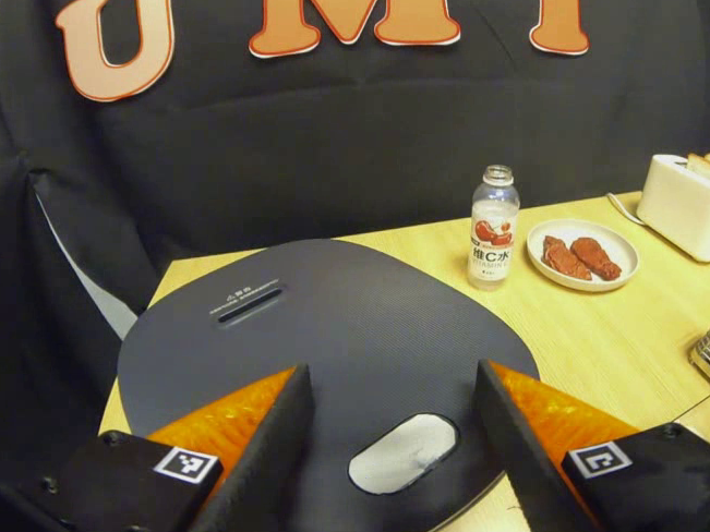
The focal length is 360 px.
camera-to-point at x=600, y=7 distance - 380 mm
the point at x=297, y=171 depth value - 616 mm
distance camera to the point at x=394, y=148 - 596 mm
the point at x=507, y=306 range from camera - 440 mm
